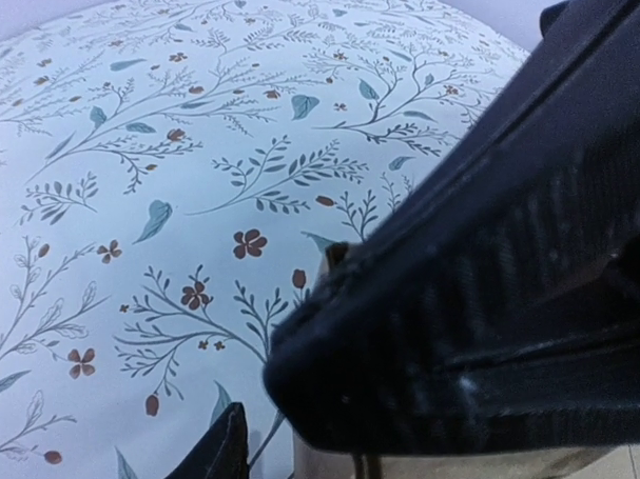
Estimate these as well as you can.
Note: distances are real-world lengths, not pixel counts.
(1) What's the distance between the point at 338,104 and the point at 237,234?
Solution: Estimated: 5.2in.
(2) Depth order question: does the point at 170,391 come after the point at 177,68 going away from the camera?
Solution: No
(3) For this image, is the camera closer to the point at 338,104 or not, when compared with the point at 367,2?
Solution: Yes
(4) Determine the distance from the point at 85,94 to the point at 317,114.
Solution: Close to 7.0in.
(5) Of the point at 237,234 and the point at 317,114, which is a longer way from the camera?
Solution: The point at 317,114.
